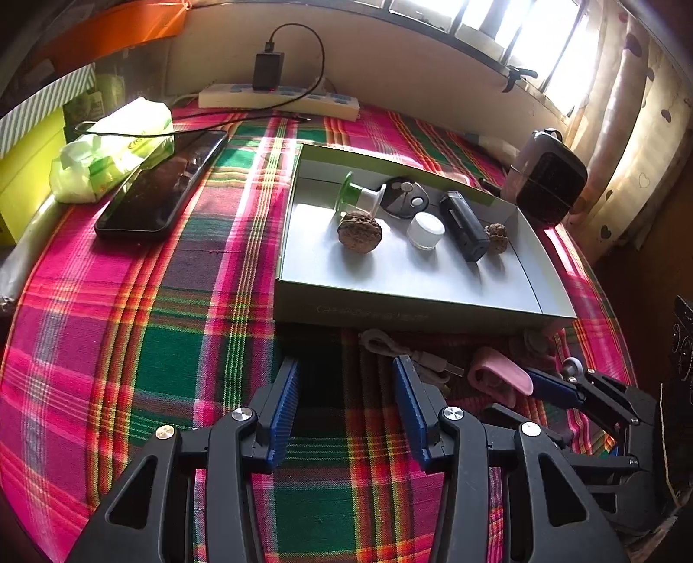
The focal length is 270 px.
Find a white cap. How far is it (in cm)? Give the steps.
Pixel: (425, 231)
Opposite edges: (410, 221), (438, 241)
Size in the image = √((438 − 410)² + (241 − 221)²) = 34 px
Actual size ≈ 2.6 cm
Distance = focal length × actual size / size in the image = 270 × 2.6 / 34 = 20.6 cm
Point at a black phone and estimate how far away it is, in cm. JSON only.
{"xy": [165, 191], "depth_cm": 16.7}
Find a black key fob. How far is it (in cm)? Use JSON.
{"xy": [405, 197], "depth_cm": 20.9}
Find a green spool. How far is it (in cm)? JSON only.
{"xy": [353, 197], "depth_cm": 18.3}
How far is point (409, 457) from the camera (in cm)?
11.6
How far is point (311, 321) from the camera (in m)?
0.140
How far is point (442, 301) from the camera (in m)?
0.129
